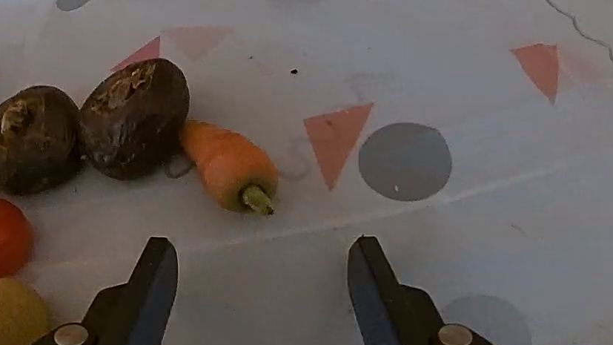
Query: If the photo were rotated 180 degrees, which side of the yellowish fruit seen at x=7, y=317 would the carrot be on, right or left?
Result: Left.
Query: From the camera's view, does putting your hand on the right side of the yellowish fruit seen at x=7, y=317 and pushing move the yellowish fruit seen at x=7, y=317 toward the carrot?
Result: No.
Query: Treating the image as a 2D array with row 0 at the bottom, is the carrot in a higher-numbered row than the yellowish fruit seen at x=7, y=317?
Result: Yes.
